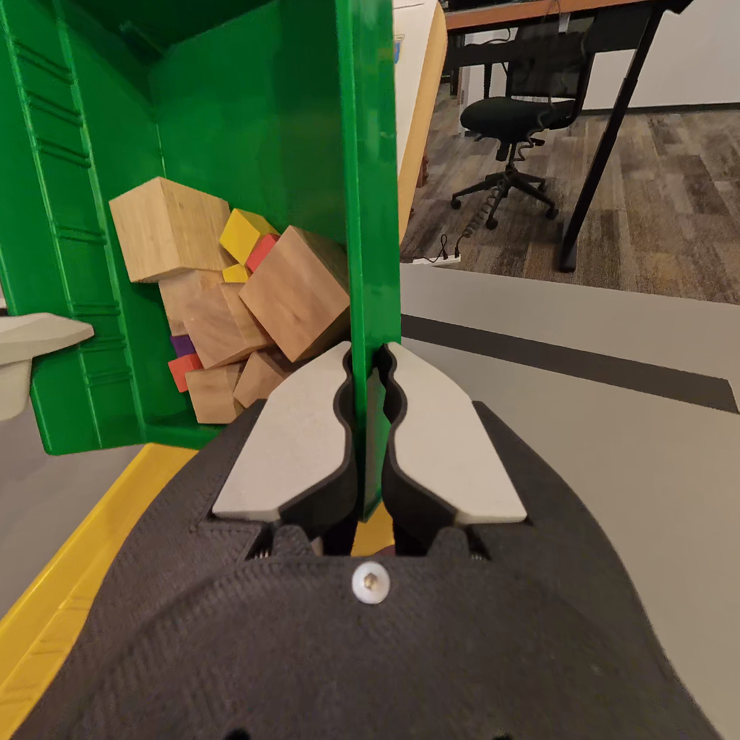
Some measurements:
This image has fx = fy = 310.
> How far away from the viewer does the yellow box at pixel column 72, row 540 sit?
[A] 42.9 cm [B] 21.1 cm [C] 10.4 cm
[B] 21.1 cm
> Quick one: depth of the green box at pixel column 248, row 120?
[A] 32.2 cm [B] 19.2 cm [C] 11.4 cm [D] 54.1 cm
[B] 19.2 cm
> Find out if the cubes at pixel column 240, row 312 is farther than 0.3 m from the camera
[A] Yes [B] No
[B] No
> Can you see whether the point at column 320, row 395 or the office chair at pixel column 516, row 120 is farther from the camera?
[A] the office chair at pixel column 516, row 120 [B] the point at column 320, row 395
[A] the office chair at pixel column 516, row 120
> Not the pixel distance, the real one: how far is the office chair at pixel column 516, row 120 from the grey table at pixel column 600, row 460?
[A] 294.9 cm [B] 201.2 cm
[B] 201.2 cm
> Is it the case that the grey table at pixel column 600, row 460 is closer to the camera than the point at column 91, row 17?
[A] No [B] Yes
[A] No
